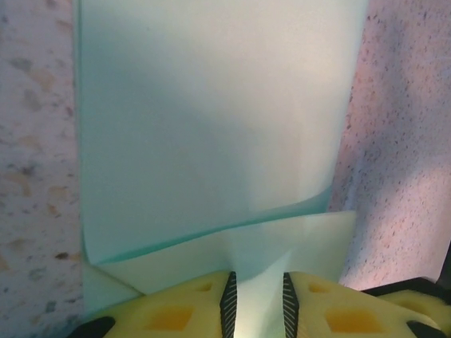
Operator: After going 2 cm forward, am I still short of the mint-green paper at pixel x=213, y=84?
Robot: no
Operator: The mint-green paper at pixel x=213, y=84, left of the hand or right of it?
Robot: left
